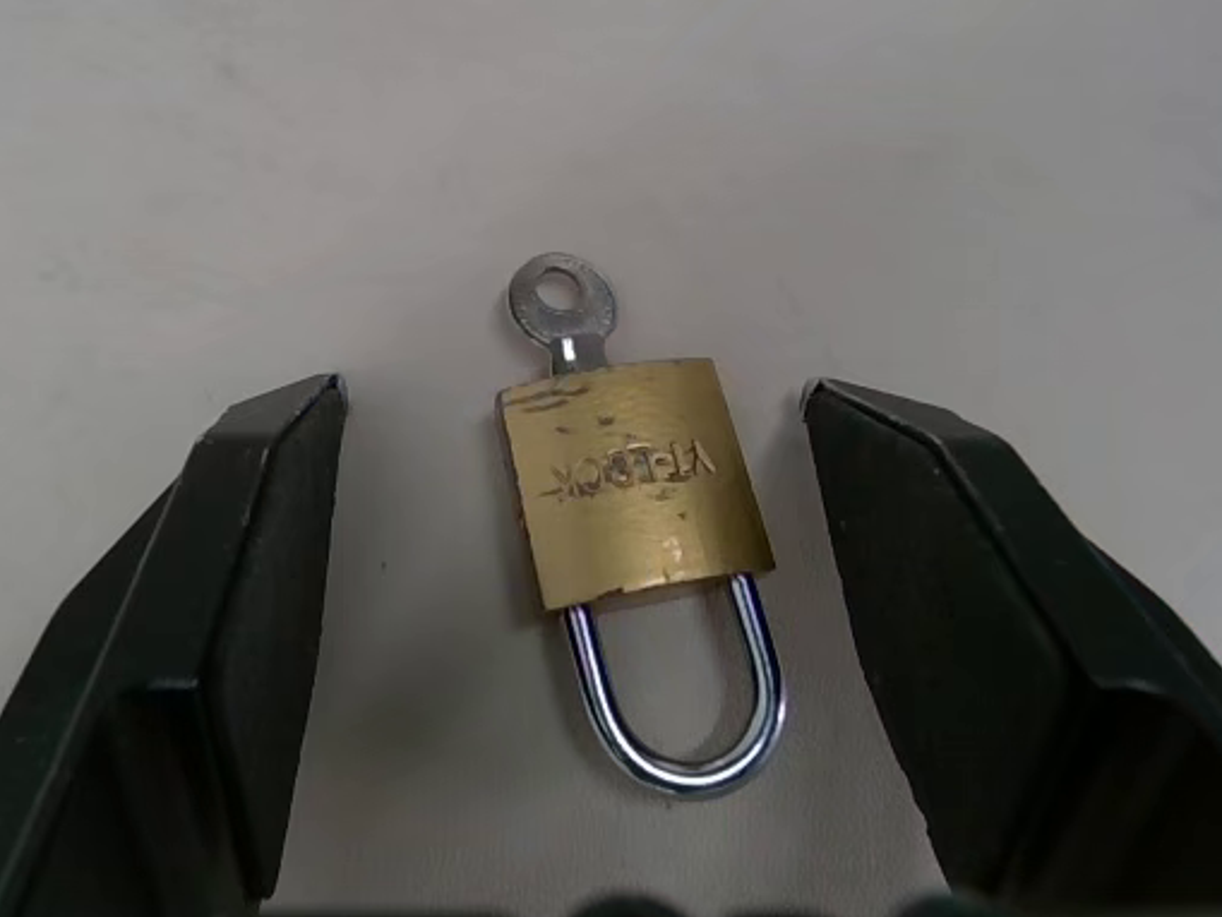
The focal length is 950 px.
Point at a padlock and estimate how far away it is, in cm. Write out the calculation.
Pixel: (632, 486)
Edges: (564, 256), (720, 793)
Span in pixels = √((720 − 564)² + (793 − 256)²) = 559 px
Physical span ≈ 5.9 cm
Distance = focal length × physical span ÷ span in pixels = 950 × 5.9 ÷ 559 = 10.0 cm
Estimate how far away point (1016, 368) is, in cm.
11.1
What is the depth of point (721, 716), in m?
0.096
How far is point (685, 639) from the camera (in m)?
0.099
